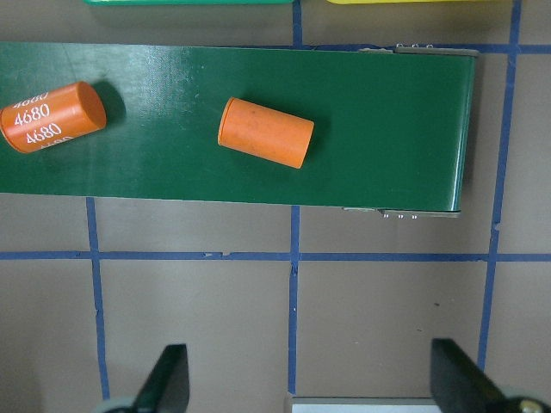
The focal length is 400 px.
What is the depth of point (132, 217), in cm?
48.2
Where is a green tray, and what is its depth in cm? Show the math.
Position in the image: (389, 112)
Opposite edges: (232, 201), (237, 48)
Size in the image = √((237 - 232)² + (201 - 48)²) = 153 px
Real size ≈ 14.7 cm
Distance = focal length × real size / size in the image = 400 × 14.7 / 153 = 38.4 cm
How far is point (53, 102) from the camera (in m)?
0.371
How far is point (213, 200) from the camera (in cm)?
40.3
